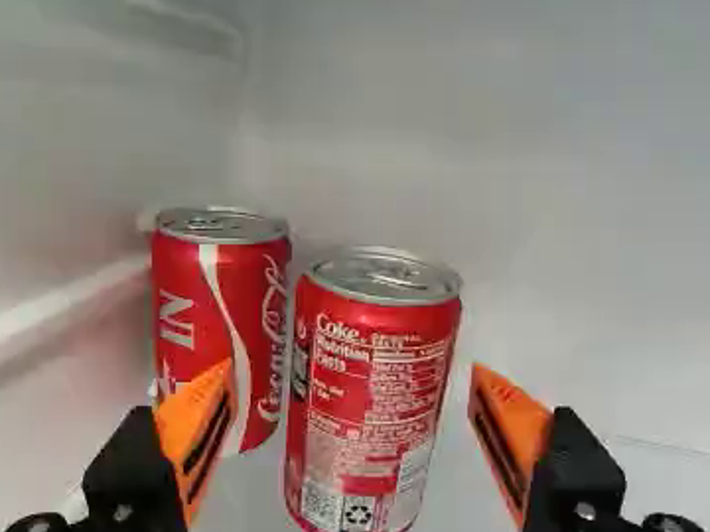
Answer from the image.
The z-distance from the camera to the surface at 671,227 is 23.9cm.
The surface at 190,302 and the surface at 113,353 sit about 5.4cm from each other.
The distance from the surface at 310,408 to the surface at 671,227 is 20.6cm.
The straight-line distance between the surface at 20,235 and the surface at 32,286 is 1.8cm.
